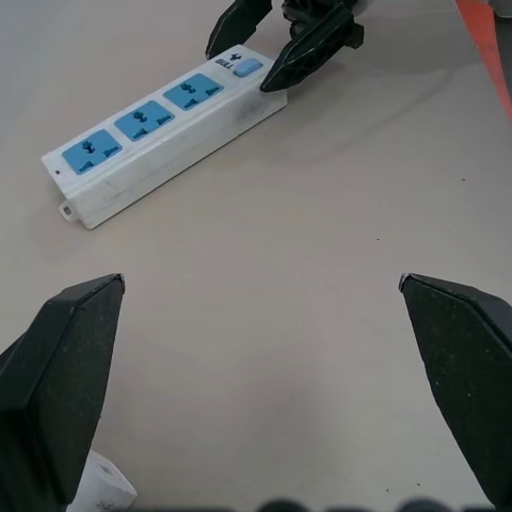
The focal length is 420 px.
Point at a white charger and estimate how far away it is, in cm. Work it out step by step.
Position in the image: (142, 146)
Edges: (63, 194), (265, 77)
Span in pixels = sqrt((265 - 63)**2 + (194 - 77)**2) = 233 px
True span ~ 15.4 cm
Depth = focal length * true span / span in pixels = 420 * 15.4 / 233 = 27.8 cm
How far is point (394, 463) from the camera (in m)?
0.157
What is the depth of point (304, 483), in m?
0.160
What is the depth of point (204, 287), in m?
0.226
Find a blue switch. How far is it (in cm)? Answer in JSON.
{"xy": [251, 64], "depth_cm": 28.8}
